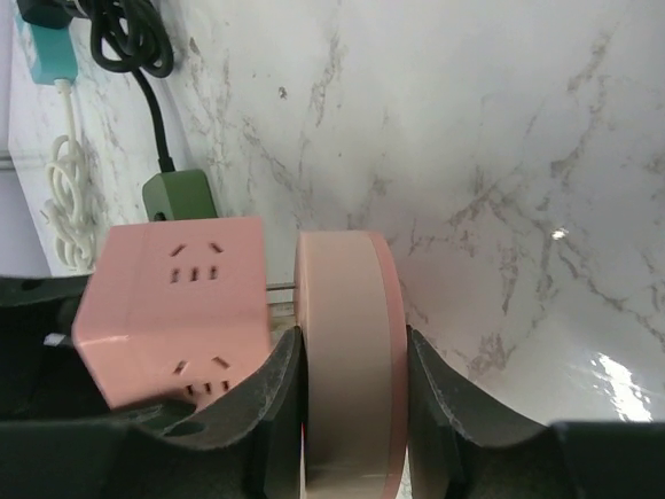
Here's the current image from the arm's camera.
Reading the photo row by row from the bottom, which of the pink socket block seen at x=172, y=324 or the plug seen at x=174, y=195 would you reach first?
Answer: the pink socket block
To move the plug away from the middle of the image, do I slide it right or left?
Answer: left
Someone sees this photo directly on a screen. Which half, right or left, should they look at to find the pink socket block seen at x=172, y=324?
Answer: left
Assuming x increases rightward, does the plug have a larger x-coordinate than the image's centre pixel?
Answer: no
